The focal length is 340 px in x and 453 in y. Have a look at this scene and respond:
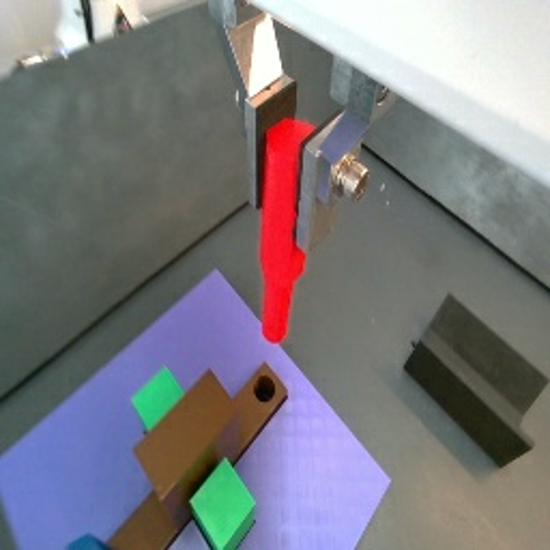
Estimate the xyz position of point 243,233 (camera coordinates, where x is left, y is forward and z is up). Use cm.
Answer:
(3.5, 47.3, 4.7)

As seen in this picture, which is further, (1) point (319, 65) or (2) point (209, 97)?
(1) point (319, 65)

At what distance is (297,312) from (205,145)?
0.685 feet

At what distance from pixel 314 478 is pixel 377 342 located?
17.2 cm

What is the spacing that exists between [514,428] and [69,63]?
0.528 metres

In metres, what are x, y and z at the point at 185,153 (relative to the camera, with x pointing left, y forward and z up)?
(0.108, 0.437, 0.121)

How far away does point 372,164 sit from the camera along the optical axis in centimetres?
57.3

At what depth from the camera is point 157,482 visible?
7.57 inches

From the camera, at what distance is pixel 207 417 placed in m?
0.213

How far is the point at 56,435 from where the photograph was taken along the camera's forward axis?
0.275 meters

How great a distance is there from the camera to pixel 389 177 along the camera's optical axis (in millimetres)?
559

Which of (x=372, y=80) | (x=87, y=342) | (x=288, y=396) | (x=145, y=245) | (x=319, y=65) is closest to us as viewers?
(x=372, y=80)

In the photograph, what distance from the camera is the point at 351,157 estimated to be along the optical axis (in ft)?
0.391

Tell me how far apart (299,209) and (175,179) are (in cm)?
32.5

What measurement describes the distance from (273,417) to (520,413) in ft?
0.928

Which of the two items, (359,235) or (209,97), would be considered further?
(359,235)

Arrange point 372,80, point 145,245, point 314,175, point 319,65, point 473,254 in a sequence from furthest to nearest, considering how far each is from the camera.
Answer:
1. point 319,65
2. point 473,254
3. point 145,245
4. point 314,175
5. point 372,80

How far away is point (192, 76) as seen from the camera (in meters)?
0.439

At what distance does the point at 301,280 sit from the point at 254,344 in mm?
133

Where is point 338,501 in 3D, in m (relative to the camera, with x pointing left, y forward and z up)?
(-0.056, 0.268, -0.135)

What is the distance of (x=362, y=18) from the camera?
0.071 metres

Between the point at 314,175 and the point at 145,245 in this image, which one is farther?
the point at 145,245

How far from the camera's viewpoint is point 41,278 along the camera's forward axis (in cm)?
35.0
